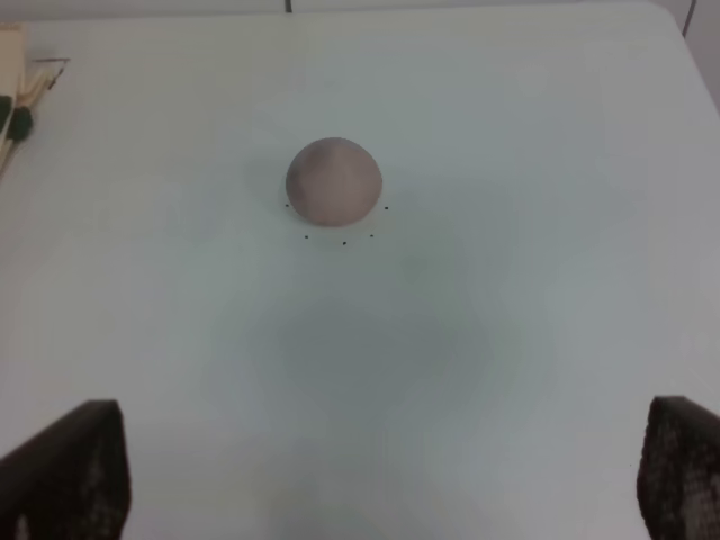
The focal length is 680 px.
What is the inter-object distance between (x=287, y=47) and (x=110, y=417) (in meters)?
0.628

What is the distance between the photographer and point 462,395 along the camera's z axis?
1.350 feet

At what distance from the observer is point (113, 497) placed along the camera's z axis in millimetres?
109

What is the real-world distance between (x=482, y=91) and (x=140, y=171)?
1.000ft

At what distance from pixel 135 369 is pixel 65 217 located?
0.540ft

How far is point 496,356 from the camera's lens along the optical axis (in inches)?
16.89

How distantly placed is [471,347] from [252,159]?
253 millimetres

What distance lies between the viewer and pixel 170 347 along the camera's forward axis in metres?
0.445

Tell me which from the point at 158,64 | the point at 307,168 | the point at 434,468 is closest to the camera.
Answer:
the point at 434,468

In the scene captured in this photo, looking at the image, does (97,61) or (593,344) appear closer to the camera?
(593,344)

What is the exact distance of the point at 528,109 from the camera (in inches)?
23.49

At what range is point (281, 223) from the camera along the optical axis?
0.516 m

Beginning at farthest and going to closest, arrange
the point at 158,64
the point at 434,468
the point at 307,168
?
the point at 158,64
the point at 307,168
the point at 434,468

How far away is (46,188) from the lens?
55.5 centimetres

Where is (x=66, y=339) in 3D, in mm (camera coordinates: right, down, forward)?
(-194, 45, 453)

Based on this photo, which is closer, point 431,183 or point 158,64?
point 431,183

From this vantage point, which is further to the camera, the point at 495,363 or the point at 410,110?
the point at 410,110

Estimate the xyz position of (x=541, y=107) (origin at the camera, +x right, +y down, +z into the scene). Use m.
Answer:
(0.155, -0.142, 0.598)

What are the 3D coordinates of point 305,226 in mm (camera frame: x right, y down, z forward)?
(-43, -33, 512)

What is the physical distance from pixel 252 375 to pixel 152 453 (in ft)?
0.238

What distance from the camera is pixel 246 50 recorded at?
685 mm

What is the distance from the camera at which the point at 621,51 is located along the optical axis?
0.651 meters

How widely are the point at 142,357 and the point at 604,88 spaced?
1.477ft
